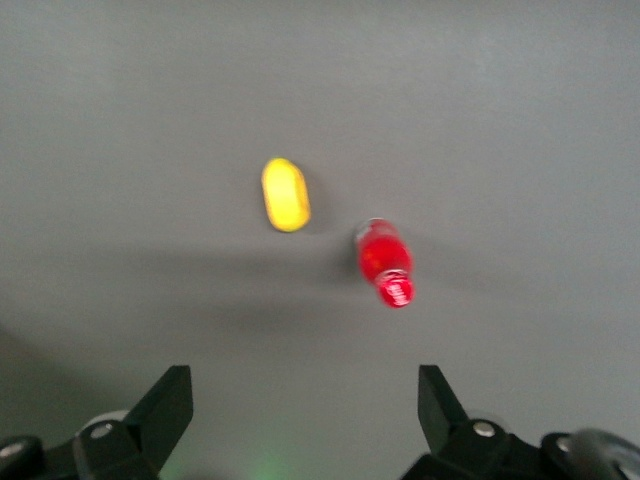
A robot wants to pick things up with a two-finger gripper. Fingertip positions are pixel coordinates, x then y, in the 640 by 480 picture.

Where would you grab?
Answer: [[261, 199], [312, 188]]

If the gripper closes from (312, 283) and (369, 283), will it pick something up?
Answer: No

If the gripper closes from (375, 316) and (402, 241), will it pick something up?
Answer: Yes

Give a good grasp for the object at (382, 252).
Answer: [[362, 288], [416, 261]]

